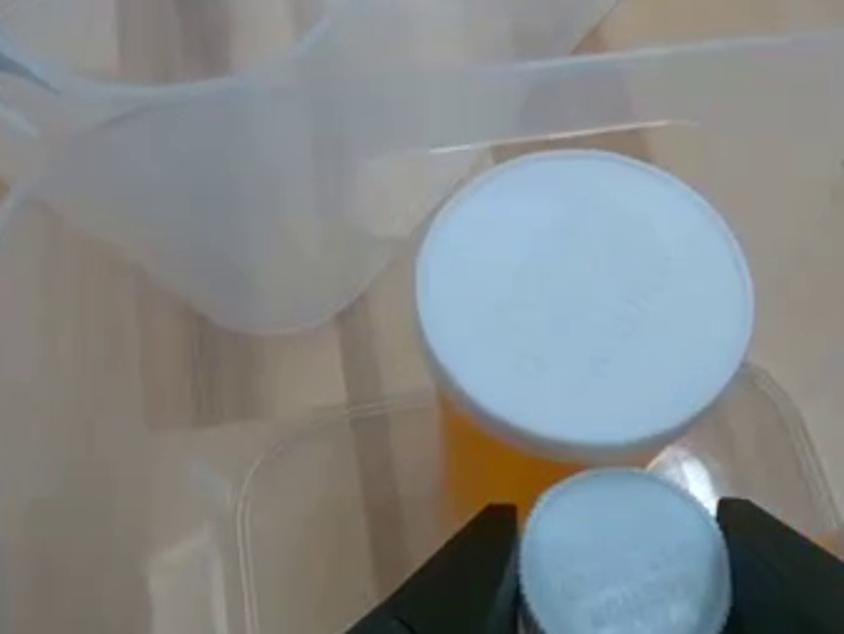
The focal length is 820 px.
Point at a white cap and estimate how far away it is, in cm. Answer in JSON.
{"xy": [585, 285], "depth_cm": 10.3}
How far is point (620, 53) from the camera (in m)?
0.21
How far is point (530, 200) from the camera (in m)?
0.11
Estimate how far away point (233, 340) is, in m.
0.17
